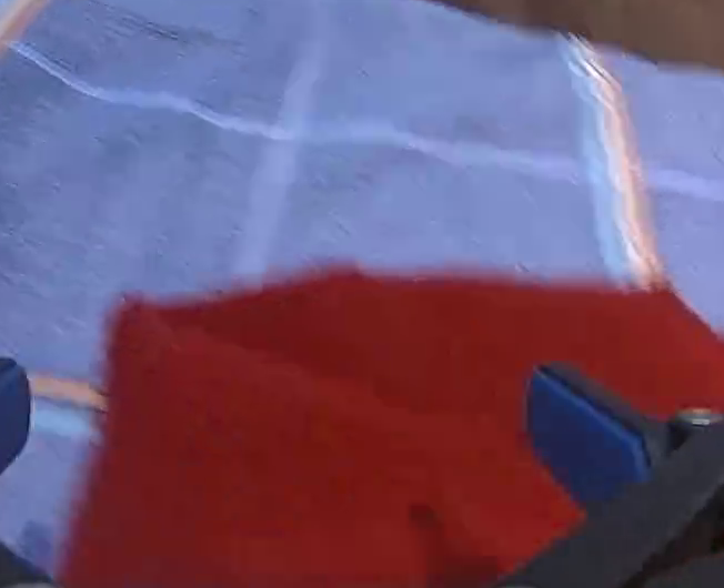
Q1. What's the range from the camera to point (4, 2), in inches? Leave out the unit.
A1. 14.0

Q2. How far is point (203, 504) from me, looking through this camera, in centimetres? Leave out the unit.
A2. 20.6

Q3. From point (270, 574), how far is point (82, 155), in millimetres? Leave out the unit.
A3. 207

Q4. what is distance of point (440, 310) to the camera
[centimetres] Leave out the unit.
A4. 27.9

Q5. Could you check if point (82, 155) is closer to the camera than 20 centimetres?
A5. No

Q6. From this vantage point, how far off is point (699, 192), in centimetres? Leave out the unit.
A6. 37.1

